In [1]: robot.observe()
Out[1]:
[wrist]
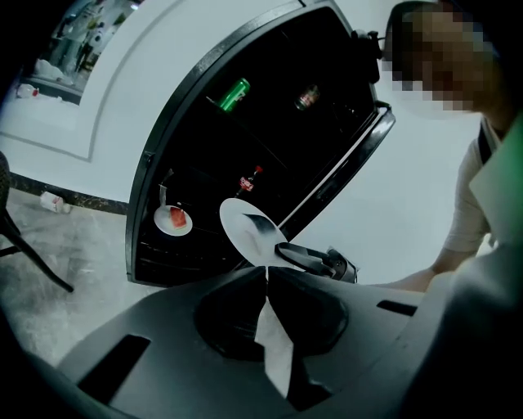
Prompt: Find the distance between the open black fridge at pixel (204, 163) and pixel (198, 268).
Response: 17.2 in

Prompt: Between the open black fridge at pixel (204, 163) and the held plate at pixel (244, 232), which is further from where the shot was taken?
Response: The open black fridge

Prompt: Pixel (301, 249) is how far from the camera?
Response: 7.5 in

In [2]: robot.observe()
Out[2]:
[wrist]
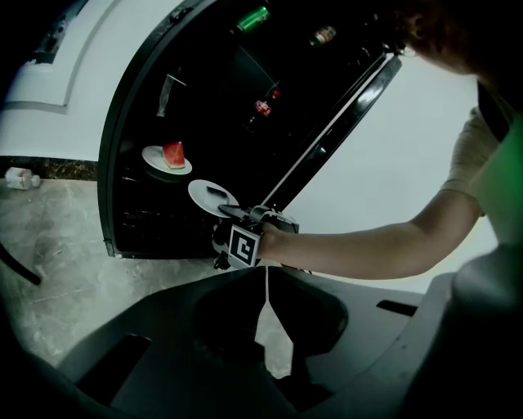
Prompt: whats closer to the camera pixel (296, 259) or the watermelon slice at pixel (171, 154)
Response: Pixel (296, 259)

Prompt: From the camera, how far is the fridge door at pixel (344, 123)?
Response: 9.6 in

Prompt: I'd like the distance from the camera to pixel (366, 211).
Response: 11.4 in

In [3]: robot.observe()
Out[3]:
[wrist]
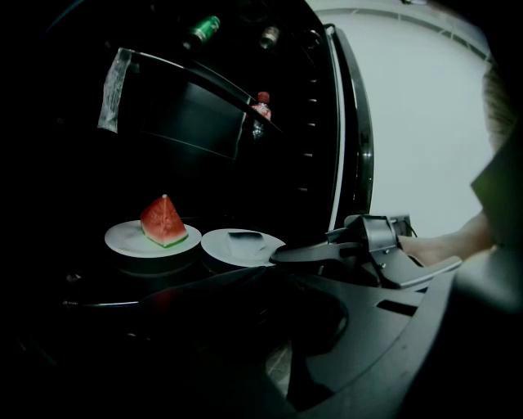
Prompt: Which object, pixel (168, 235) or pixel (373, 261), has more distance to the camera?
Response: Pixel (168, 235)

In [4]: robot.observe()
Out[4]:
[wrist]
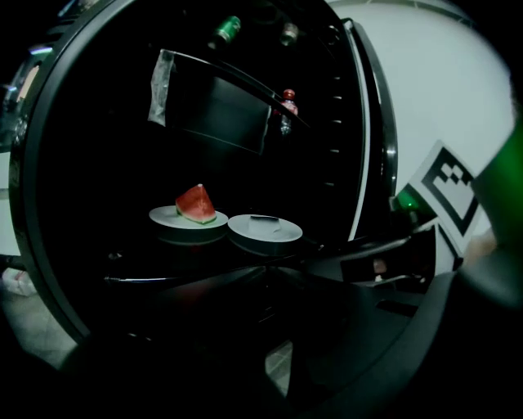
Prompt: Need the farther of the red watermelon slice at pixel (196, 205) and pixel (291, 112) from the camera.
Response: The red watermelon slice at pixel (196, 205)

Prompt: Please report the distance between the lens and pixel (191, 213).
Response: 7.7 in

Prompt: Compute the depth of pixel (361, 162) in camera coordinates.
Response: 7.4 in

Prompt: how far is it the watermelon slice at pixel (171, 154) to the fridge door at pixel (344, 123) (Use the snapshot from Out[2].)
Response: 17.8 in

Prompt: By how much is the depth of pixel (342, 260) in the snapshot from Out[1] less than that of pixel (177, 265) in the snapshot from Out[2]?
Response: 6.2 in

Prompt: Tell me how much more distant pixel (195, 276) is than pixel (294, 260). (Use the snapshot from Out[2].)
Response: 6.9 in

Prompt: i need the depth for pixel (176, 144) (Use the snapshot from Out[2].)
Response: 10.3 in

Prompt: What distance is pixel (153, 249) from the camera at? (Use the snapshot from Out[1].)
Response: 14.2 in

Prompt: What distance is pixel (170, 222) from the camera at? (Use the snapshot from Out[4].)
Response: 6.3 in

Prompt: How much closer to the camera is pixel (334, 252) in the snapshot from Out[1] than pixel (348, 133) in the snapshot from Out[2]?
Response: 1.8 in

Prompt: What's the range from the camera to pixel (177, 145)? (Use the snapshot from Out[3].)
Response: 9.5 in

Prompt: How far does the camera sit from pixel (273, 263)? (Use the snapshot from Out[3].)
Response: 5.8 in

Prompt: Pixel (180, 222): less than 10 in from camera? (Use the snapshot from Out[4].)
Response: Yes

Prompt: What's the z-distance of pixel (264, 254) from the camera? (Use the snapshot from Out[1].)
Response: 6.7 in

